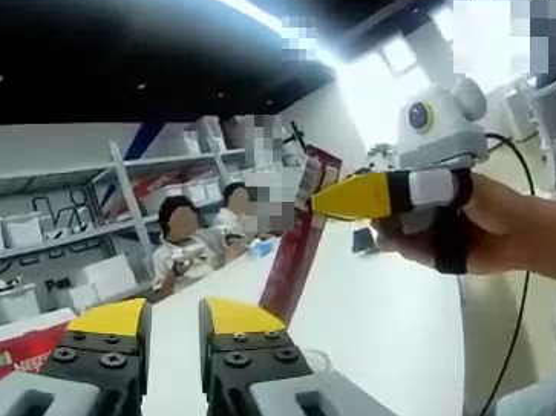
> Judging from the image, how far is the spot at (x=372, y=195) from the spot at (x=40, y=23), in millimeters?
2573
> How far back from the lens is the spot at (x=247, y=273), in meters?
1.394
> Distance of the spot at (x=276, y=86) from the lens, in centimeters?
515.1
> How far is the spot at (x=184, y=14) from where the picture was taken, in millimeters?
2454
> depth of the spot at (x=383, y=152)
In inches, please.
142.4
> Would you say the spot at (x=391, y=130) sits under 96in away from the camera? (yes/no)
no
